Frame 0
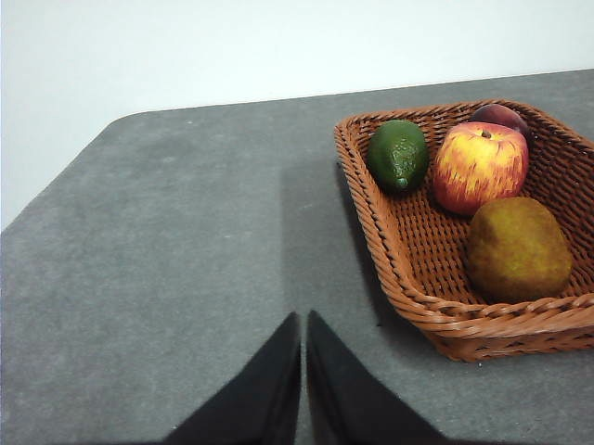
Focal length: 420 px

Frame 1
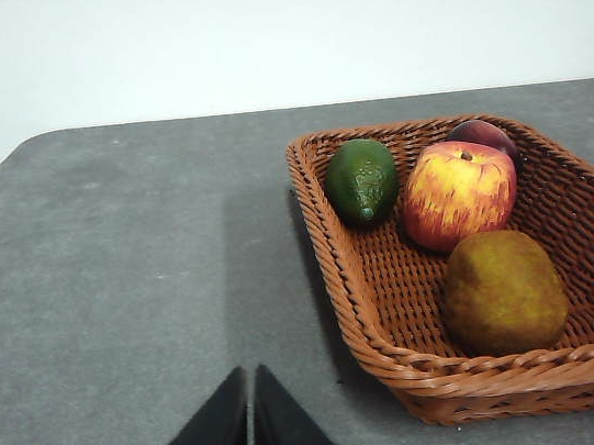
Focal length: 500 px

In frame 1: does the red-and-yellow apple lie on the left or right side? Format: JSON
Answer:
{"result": "right"}
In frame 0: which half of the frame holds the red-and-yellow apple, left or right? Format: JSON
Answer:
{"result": "right"}
